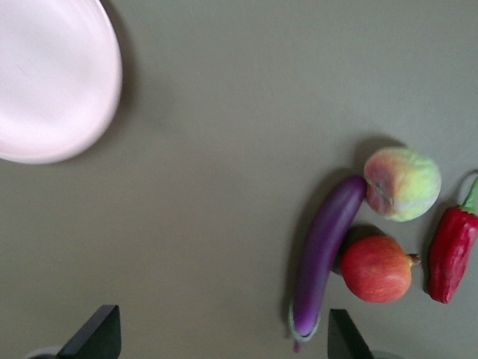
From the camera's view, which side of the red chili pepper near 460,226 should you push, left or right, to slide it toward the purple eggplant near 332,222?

right

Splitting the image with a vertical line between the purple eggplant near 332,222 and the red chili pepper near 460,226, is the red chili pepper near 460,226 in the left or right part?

right

